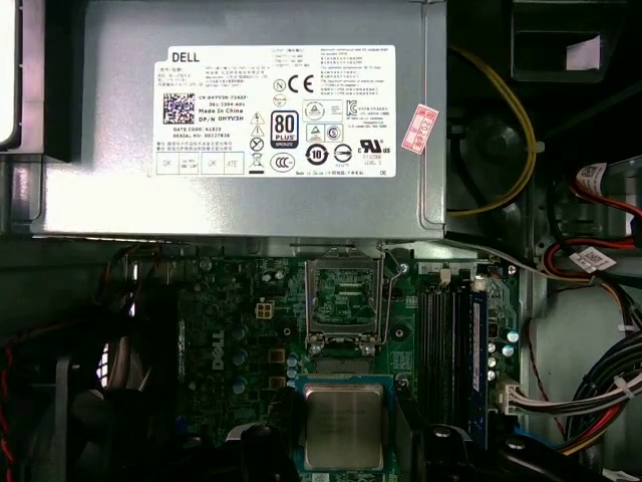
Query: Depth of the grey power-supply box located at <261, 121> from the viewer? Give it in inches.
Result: 5.0 inches.
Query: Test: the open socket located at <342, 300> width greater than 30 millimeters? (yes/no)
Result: Yes.
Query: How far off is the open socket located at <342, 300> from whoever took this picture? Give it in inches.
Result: 10.4 inches.
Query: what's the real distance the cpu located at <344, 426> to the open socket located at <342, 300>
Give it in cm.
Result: 12.3 centimeters.
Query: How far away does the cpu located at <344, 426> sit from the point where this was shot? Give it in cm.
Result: 14.5 centimeters.
